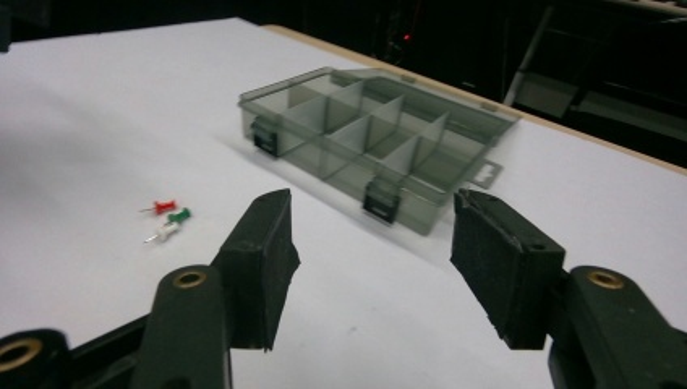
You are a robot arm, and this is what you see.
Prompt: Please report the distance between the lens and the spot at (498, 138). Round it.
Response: 13 inches

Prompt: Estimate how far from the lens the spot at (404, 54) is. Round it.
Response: 77 inches

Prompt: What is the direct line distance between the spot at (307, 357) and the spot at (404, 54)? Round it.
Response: 79 inches

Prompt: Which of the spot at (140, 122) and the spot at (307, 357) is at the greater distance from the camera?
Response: the spot at (140, 122)

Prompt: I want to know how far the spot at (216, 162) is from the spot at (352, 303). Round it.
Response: 7 inches

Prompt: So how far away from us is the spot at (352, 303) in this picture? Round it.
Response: 8 inches

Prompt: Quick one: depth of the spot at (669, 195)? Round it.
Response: 14 inches

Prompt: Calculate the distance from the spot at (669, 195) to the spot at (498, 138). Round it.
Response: 8 inches

